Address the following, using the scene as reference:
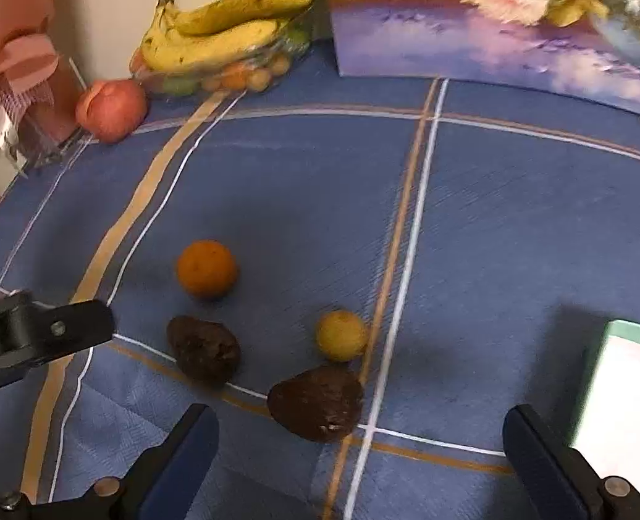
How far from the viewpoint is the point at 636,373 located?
134 millimetres

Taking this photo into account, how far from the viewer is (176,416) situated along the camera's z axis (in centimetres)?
18.6

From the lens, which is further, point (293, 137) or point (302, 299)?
point (293, 137)

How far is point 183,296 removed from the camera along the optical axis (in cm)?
22.9

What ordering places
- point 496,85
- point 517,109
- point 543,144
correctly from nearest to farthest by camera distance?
point 543,144 → point 517,109 → point 496,85

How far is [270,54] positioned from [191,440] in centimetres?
34.7

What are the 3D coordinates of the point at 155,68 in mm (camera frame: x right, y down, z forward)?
(-181, -211, 347)

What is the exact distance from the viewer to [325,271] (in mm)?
213

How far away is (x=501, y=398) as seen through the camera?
15.2 cm

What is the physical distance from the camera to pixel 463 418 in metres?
0.152

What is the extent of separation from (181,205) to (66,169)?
0.266 meters

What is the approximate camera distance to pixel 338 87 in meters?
0.321

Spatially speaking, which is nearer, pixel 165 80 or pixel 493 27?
pixel 493 27

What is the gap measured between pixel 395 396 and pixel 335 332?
0.041 meters

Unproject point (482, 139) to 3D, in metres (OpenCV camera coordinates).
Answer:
(0.112, -0.089, 0.242)

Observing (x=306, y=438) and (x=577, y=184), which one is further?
(x=577, y=184)

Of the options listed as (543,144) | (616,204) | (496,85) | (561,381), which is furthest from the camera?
(496,85)

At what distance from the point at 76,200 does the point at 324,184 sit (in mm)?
281

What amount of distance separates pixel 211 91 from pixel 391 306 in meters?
0.326

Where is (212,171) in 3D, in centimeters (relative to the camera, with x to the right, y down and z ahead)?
(-8.7, -7.2, 29.1)

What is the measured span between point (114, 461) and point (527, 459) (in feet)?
0.710

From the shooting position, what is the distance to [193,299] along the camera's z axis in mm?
226

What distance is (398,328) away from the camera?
0.184m
